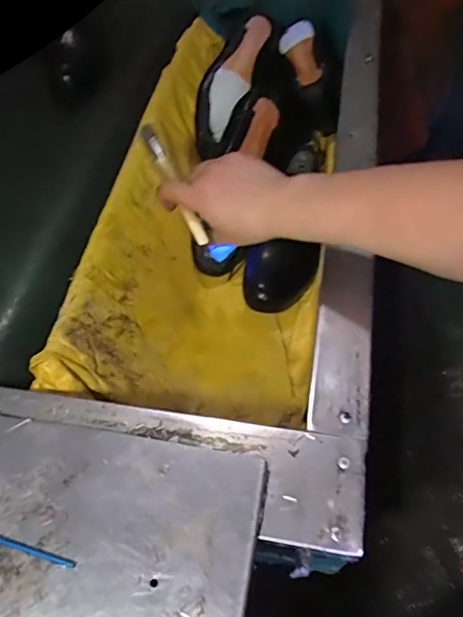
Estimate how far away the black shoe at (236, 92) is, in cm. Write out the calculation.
Edge pixels: (250, 18), (228, 151)
Real size across the view ~ 20.4 cm
Apparent size = sqrt((250 - 228)**2 + (151 - 18)**2) = 135 px
Focal length ~ 500 px
Distance from the camera = focal length * real size / apparent size = 500 * 20.4 / 135 = 75.6 cm
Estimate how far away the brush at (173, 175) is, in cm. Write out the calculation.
Edge pixels: (144, 125), (207, 244)
Real size across the view ~ 14.0 cm
Apparent size = sqrt((207 - 144)**2 + (244 - 125)**2) = 135 px
Distance from the camera = focal length * real size / apparent size = 500 * 14.0 / 135 = 51.9 cm
